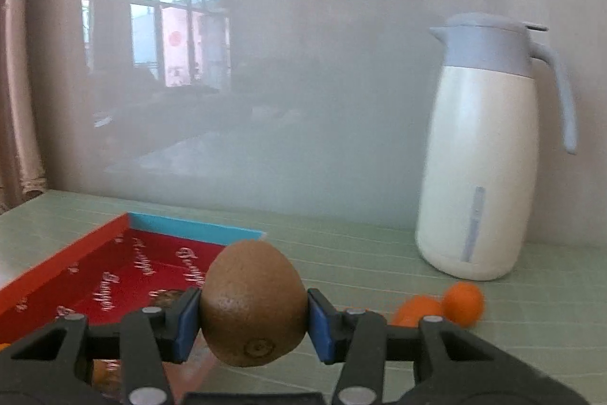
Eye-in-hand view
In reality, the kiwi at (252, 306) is 3.7 centimeters wide.
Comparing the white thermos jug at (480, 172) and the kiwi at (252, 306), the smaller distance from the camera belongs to the kiwi.
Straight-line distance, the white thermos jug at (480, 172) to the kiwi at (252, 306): 28.2 centimeters.
